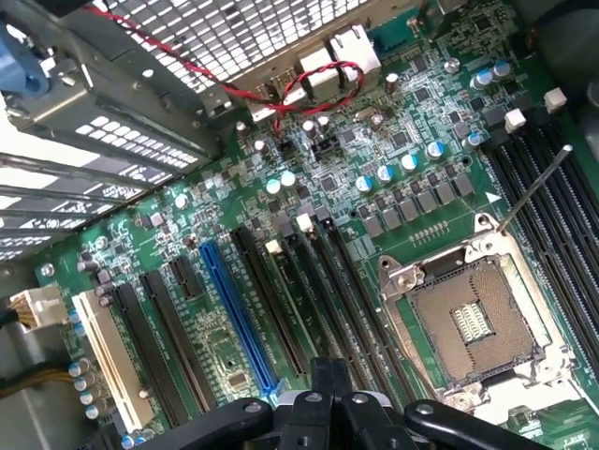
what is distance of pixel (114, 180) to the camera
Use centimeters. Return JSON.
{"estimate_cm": 18.4}
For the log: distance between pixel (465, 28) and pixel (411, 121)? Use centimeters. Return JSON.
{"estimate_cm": 5.8}
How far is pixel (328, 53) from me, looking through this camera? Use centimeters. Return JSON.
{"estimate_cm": 18.3}
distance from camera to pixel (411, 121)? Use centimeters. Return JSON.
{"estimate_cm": 20.3}
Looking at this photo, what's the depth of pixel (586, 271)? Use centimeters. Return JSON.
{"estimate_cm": 19.0}
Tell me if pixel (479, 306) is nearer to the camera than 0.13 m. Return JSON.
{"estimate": false}
